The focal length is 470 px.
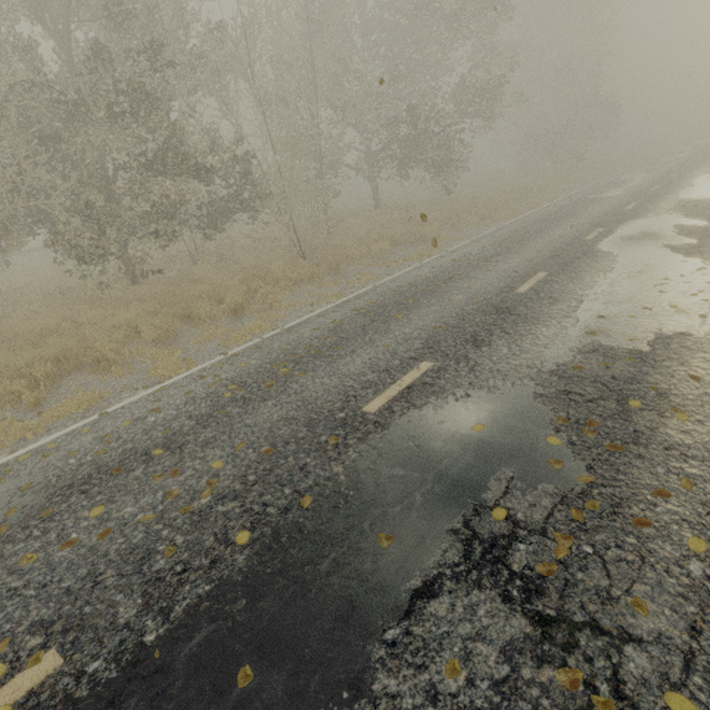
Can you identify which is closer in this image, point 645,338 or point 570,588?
point 570,588

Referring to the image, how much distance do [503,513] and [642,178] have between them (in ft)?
85.5

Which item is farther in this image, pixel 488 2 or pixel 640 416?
pixel 488 2

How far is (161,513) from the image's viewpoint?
13.7ft

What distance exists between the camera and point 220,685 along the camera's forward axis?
268 cm

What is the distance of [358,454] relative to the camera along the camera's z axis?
468 centimetres

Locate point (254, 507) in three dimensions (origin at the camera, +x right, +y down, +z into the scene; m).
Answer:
(-0.90, 1.35, 4.10)

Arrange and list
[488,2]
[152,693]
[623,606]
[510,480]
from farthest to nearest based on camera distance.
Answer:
[488,2]
[510,480]
[623,606]
[152,693]

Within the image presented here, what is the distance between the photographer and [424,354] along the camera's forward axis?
6819 millimetres

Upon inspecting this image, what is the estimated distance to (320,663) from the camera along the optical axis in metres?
2.75

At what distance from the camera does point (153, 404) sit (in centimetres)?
657

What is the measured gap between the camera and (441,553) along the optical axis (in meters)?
3.44

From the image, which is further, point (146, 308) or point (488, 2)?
point (488, 2)

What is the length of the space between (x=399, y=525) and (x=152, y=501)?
7.72 feet

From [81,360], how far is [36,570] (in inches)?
248

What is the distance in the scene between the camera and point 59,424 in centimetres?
674

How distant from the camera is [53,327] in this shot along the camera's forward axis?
39.4ft

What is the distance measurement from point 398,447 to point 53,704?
3212 millimetres

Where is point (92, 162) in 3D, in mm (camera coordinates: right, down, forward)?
(-6736, -4891, 11909)

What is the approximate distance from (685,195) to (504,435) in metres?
17.6

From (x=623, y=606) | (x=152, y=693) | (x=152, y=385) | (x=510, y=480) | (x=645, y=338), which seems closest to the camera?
(x=152, y=693)

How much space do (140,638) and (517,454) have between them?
338 cm

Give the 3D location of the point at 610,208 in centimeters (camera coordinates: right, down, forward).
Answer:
(886, -507, 1680)
